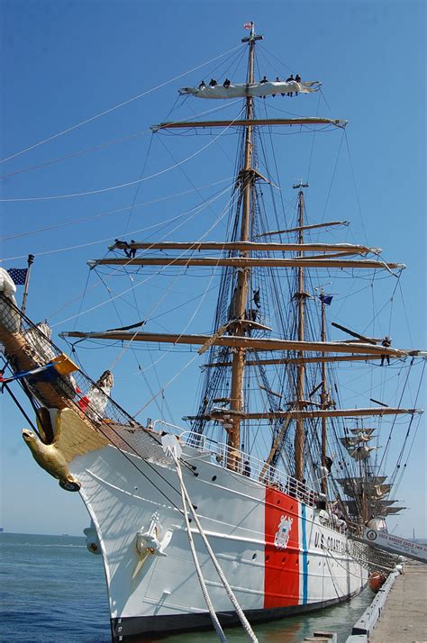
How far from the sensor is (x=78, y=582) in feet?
125

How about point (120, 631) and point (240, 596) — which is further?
point (240, 596)

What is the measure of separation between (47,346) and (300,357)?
21.7 m

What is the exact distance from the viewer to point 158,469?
15.0 meters

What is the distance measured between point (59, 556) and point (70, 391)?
6889 centimetres

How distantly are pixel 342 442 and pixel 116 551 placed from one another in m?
40.1

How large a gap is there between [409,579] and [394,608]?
11.1 m

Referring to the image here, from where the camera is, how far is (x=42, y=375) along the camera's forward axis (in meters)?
12.8

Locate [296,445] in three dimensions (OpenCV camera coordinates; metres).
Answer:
(4.31, 6.41, 32.97)

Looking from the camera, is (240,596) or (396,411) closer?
(240,596)

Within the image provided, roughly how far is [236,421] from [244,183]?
34.1 feet

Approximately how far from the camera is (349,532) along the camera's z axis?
3219 cm

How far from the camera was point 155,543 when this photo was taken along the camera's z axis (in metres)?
14.1

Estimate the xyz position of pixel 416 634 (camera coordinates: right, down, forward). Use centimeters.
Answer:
(399, 616, 1252)

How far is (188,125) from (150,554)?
17.3 metres

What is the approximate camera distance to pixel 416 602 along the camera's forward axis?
17922mm

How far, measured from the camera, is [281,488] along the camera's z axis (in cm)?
1969

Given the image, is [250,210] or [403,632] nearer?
[403,632]

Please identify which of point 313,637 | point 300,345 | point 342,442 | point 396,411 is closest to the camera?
point 313,637

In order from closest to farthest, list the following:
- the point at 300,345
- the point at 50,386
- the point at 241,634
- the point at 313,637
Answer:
the point at 313,637, the point at 50,386, the point at 241,634, the point at 300,345

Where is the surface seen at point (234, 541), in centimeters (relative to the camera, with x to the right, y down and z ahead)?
(53, 554, 1602)

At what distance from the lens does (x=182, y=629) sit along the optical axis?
1482 cm

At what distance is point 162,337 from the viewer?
21.6m
